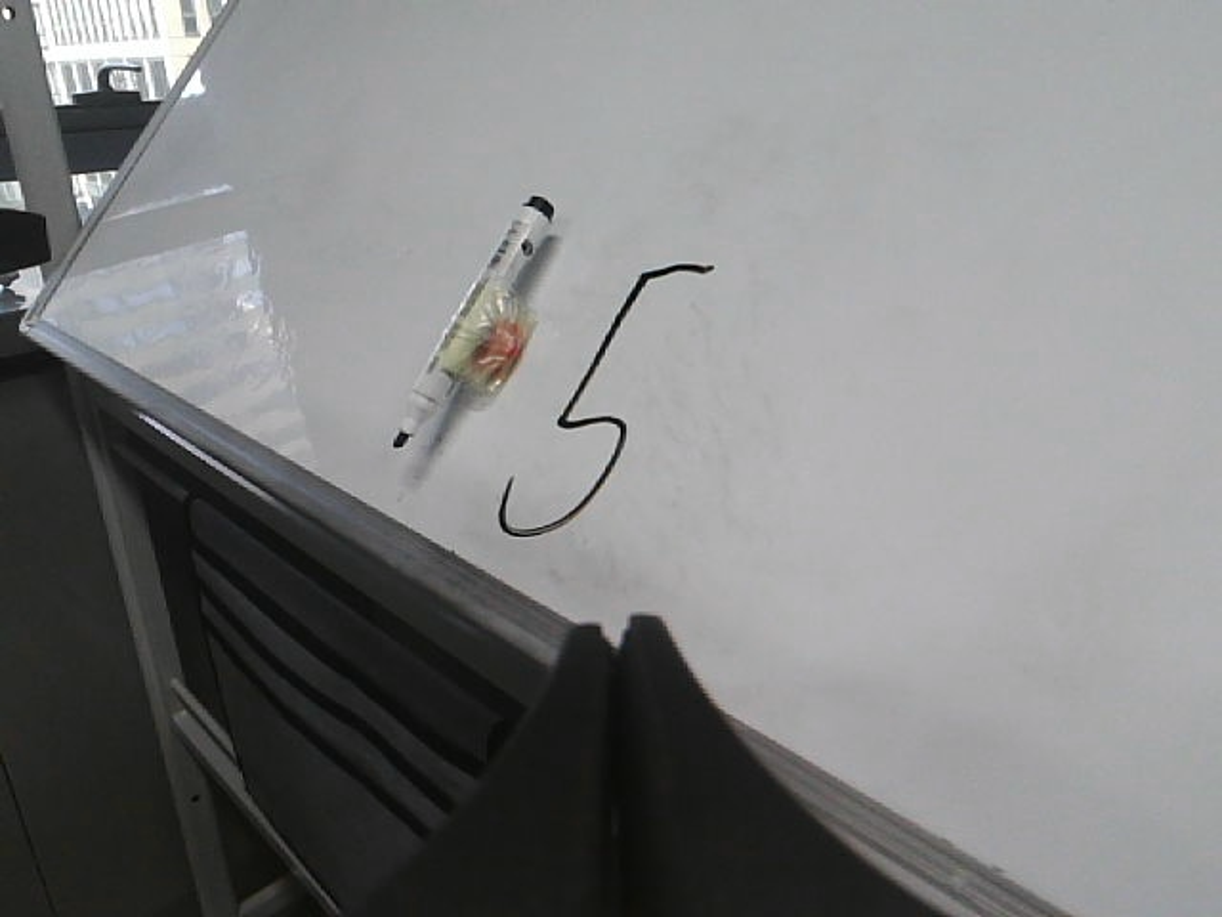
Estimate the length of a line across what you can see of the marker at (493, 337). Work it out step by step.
True size ≈ 3.4 cm
Opposite edges: (454, 314), (520, 353)
Size in pixels = √((520 − 454)² + (353 − 314)²) = 77 px
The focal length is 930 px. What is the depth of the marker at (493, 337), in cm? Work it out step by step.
Depth = focal length × true size ÷ size in pixels = 930 × 3.4 ÷ 77 = 41.1 cm
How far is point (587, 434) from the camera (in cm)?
38.5
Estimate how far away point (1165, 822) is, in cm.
22.0
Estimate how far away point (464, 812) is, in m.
0.07
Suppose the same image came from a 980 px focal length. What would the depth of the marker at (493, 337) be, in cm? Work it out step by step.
Depth = focal length × true size ÷ size in pixels = 980 × 3.4 ÷ 77 = 43.3 cm
